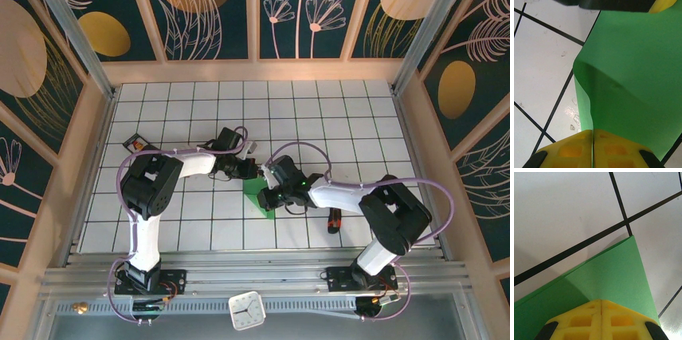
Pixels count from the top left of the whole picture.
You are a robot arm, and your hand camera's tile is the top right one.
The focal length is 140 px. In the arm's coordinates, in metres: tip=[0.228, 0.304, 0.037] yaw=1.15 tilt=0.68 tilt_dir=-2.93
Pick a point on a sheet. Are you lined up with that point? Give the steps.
Sheet: pixel (641, 70)
Where the gripper would land if lowered straight down: (605, 128)
Offset right in the picture ≈ 0.031 m
Offset up in the picture ≈ 0.046 m
Picture right, in the arm's axes = (cos(yaw), sin(yaw)) = (cos(1.15), sin(1.15)) = (0.408, 0.913)
Picture up, in the arm's axes = (-sin(yaw), cos(yaw)) = (-0.913, 0.408)
Move = offset right × picture right + offset up × picture up = 0.031 × (0.408, 0.913) + 0.046 × (-0.913, 0.408) = (-0.029, 0.047) m
Target = tip + move = (0.228, 0.304) + (-0.029, 0.047) = (0.199, 0.351) m
Distance to move = √((-0.029)² + 0.047²) = 0.055 m
Lined up (within 0.02 m)? 0.055 ≥ 0.02, so no
